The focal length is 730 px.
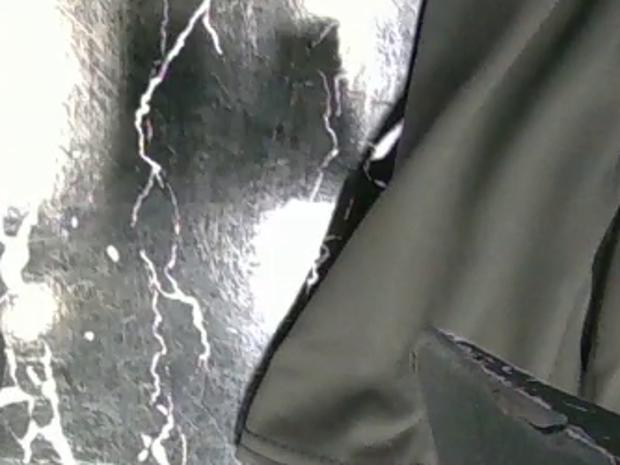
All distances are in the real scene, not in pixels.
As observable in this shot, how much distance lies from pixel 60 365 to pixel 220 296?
0.191ft

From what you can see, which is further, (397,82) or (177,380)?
(177,380)

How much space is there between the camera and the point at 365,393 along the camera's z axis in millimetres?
242

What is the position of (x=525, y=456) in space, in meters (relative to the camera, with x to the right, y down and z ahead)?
(0.030, 0.031, 0.104)

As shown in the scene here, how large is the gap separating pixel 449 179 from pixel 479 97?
0.025 metres

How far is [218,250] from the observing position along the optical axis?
22.3 cm

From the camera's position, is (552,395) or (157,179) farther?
(157,179)

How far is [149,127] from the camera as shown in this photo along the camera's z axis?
0.682 feet

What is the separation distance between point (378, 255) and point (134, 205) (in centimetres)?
7.4

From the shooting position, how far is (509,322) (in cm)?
23.4

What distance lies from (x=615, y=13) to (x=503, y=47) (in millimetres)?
30

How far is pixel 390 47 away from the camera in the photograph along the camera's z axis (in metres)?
0.210

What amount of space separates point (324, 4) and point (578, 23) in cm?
6.8

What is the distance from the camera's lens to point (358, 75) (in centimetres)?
21.1

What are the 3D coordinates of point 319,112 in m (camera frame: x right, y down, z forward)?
(0.002, -0.035, 0.213)

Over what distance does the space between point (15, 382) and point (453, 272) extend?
14.6cm

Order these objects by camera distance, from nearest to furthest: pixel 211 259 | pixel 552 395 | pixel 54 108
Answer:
pixel 552 395 → pixel 54 108 → pixel 211 259

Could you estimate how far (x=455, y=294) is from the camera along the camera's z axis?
23.1 centimetres

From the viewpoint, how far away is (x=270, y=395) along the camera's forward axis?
0.771 ft

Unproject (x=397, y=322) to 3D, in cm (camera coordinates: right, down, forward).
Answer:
(2.7, 2.9, 23.4)

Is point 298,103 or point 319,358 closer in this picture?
point 298,103

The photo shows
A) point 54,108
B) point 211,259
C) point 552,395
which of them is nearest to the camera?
point 552,395

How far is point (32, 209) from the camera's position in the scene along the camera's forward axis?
0.211m
